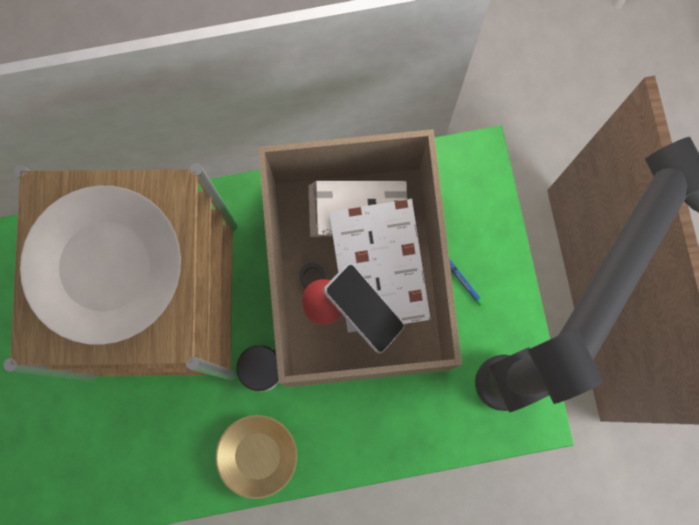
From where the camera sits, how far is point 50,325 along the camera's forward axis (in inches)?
50.77

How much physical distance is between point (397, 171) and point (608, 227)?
58.4cm

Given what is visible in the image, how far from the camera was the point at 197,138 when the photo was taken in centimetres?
220.6

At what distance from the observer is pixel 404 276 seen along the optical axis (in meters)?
1.576

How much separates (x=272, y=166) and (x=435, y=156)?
0.301m

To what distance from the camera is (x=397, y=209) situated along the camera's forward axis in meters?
1.576

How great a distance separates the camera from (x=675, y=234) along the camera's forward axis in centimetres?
168.6

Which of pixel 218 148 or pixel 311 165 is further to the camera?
pixel 218 148

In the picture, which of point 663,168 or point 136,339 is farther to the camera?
point 663,168

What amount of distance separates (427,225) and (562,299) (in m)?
0.907

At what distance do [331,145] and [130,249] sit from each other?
0.409m

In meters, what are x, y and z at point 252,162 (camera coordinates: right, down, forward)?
(-0.262, -0.271, 2.484)

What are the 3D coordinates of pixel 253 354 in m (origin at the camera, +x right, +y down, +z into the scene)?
(-0.176, 0.169, 1.684)

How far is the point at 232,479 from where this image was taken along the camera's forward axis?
1.667 meters

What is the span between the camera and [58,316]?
4.266 feet

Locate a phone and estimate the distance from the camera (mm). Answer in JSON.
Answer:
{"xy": [363, 308], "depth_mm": 1538}

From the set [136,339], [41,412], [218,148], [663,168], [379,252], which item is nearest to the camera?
[136,339]

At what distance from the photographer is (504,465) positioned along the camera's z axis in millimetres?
2430
